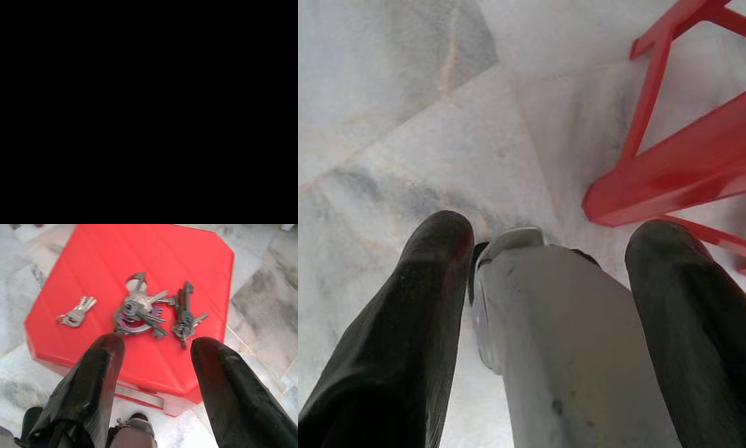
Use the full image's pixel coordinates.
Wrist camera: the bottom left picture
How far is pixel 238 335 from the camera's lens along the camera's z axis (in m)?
0.701

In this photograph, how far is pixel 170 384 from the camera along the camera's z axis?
0.206 m

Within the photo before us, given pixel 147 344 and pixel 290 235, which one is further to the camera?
pixel 290 235

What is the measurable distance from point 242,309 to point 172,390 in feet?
2.145

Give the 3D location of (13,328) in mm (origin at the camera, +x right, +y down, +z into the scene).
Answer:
(-517, -22, 717)

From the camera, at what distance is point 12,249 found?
856 mm

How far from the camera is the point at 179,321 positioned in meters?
0.223

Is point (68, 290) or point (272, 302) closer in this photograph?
point (68, 290)

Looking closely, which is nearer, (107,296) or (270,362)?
(107,296)

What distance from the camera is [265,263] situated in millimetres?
819

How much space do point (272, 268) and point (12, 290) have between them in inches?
43.93

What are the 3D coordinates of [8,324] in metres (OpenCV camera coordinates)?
(-0.539, -0.037, 0.723)

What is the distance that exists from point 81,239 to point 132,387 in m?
0.230

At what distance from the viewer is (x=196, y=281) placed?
0.253 m

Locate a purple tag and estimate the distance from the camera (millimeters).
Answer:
(124, 324), 226 millimeters

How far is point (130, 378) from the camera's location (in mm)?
209

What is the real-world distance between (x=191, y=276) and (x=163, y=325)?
8.2 cm

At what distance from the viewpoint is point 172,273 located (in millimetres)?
257

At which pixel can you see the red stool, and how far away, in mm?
(92, 266), 264 mm
